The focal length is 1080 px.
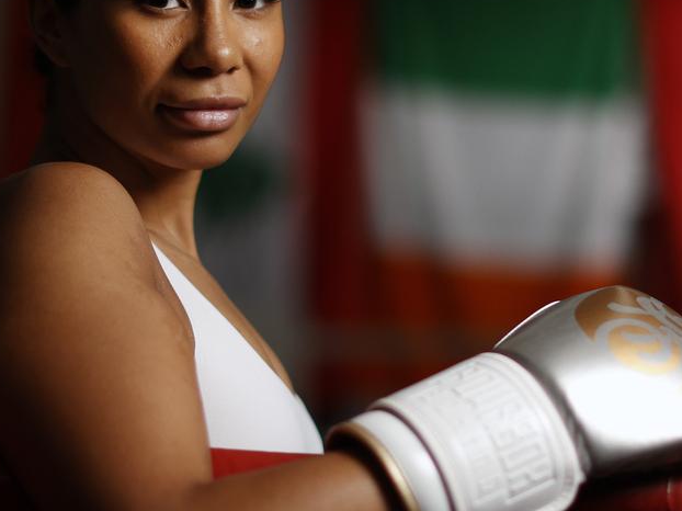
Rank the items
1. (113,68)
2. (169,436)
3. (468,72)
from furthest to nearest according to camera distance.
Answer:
(468,72) > (113,68) > (169,436)

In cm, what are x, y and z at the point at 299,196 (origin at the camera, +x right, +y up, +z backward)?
(-16, 22, -412)

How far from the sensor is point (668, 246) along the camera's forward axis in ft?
13.4

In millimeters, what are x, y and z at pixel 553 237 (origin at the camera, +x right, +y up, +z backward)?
(813, 69, -4146)

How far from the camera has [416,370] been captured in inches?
162

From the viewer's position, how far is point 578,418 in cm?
64

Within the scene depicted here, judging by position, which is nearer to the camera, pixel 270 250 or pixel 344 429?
pixel 344 429

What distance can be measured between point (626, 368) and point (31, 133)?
3.70m

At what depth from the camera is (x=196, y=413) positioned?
1.99 ft

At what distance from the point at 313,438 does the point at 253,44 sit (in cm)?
33

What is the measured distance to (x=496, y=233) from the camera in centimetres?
415

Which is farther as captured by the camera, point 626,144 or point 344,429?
point 626,144

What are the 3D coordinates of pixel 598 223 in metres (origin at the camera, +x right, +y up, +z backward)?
(0.98, 0.12, -4.13)

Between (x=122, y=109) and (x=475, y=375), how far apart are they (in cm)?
35

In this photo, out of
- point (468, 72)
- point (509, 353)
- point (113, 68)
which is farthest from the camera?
point (468, 72)

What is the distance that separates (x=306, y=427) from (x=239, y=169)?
3.24 meters

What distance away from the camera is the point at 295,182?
412 cm

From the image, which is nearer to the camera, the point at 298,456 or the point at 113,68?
the point at 298,456

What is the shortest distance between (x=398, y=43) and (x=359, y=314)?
1.03 meters

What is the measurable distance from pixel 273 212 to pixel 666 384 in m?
3.46

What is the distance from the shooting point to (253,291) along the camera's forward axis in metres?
4.10

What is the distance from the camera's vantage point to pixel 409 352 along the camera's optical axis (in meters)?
4.09

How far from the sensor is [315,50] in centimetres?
410
